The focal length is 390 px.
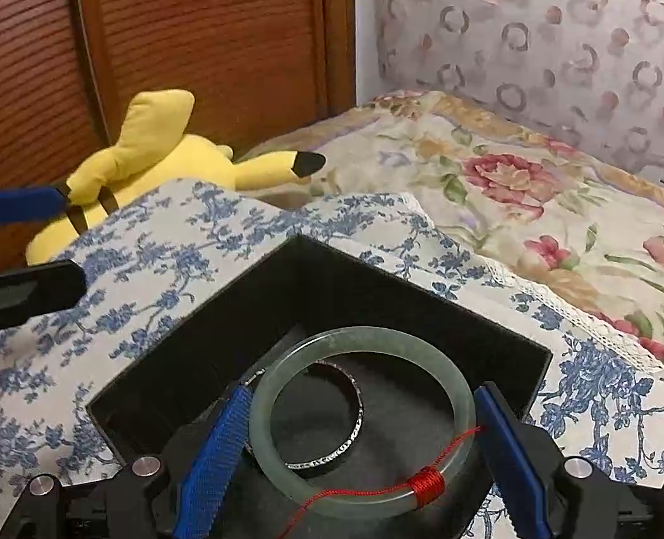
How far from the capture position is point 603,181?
88.2cm

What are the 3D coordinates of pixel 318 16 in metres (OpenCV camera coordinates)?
(-0.056, -0.784, 1.022)

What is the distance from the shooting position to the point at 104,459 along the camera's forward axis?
158 mm

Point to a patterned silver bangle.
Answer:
[348,432]

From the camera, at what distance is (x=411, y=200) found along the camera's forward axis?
0.759 m

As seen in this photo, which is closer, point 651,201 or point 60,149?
point 60,149

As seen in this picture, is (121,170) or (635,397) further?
(121,170)

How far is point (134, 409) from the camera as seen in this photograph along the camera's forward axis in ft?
0.452

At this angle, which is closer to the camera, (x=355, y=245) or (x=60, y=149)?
(x=355, y=245)

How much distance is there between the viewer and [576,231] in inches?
28.51

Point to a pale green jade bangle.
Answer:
[364, 346]

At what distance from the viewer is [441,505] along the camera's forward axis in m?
0.135

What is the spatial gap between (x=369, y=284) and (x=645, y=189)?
3.787 ft

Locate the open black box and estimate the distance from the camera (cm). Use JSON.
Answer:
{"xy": [427, 307], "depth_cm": 15.2}

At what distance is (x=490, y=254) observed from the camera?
65.1 centimetres

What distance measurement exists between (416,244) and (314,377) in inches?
17.37

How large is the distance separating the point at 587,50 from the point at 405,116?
1.063 meters

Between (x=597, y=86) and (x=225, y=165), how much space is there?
1.688 metres

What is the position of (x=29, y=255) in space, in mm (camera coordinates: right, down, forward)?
(-467, -29, 465)

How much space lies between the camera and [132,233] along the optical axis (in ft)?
1.012
